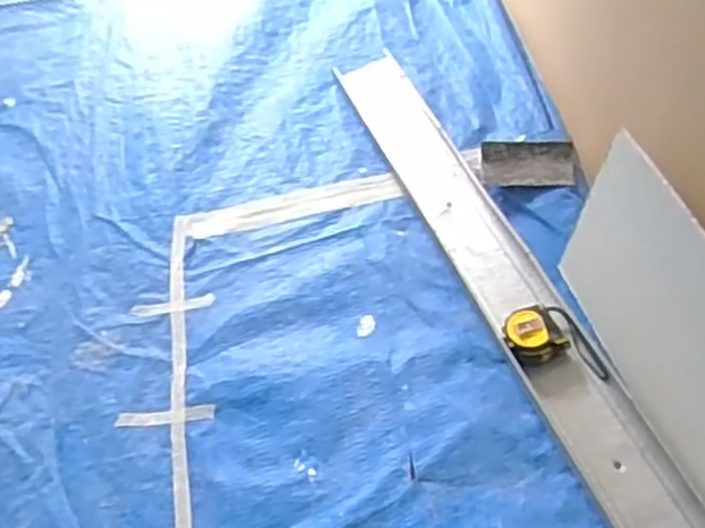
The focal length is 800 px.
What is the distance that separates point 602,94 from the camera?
1140 millimetres

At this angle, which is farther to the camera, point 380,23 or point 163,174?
point 380,23

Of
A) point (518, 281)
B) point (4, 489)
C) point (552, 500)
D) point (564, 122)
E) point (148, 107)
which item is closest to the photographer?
point (552, 500)

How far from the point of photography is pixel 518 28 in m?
1.419

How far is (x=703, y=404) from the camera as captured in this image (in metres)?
0.803

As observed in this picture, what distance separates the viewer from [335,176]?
4.120 ft

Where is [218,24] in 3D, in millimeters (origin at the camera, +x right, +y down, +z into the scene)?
(-251, -453, 1588)

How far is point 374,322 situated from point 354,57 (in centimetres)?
61.0

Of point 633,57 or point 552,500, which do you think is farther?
point 633,57

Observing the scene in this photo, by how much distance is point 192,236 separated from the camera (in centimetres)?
120.7

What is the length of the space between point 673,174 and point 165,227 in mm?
721

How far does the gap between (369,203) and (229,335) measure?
0.294 metres

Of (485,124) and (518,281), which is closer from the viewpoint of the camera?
(518,281)

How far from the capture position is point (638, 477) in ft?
2.819

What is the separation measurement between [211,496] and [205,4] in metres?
1.064

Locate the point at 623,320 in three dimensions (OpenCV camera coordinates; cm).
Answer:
(32.1, 6.6, 92.6)

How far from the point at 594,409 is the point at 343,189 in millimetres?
513

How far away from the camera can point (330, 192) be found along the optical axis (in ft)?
4.039

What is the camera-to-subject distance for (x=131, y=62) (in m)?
1.547

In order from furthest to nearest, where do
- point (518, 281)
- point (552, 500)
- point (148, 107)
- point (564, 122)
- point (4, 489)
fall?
point (148, 107) → point (564, 122) → point (518, 281) → point (4, 489) → point (552, 500)

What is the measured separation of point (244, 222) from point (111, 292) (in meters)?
0.212

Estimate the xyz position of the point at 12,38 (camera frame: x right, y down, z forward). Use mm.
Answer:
(-656, -434, 1657)

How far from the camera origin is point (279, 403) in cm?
99.3
